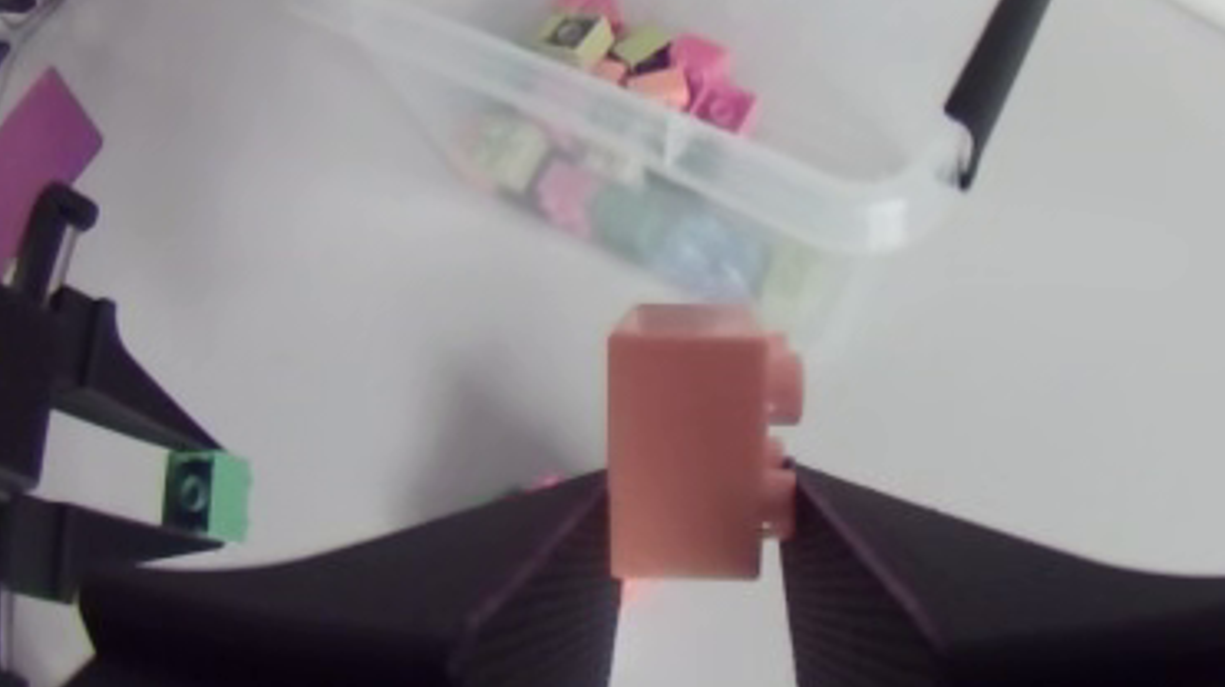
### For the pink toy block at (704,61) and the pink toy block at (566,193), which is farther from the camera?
The pink toy block at (704,61).

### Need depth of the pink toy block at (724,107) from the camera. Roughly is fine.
40 centimetres.

